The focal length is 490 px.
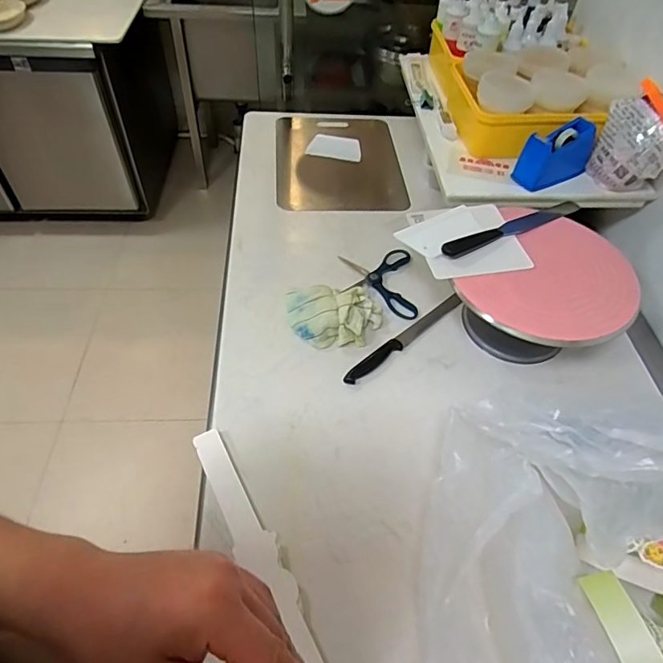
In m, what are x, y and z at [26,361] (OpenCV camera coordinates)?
(-1.155, 0.114, 1.840)

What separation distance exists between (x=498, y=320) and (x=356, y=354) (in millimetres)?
229

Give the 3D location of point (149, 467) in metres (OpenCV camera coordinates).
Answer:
(-0.629, 0.470, 1.682)

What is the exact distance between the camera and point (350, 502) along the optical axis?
0.66m

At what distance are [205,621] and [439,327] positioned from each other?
69.1 cm

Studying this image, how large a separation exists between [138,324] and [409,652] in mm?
1720

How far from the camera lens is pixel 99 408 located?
175.0 centimetres

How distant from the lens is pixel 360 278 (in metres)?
0.91

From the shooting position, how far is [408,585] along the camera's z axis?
1.899 feet

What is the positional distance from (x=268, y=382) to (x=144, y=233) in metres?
1.85

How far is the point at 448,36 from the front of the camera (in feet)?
3.53

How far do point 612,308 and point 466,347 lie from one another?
22.8 cm

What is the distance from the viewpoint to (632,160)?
0.83 meters

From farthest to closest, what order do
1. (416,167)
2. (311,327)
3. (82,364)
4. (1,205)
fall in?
(1,205) → (82,364) → (416,167) → (311,327)

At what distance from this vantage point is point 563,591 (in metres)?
0.48

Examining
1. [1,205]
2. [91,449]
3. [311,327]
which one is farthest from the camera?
[1,205]

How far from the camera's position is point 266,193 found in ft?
3.45

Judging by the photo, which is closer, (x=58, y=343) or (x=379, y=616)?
(x=379, y=616)

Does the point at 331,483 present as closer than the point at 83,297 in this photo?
Yes

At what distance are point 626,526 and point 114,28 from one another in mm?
1992

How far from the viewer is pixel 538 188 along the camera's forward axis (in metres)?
0.88

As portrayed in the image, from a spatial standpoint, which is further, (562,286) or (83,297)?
(83,297)

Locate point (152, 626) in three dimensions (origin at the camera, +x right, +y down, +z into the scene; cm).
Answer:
(-8.8, 14.5, 23.9)
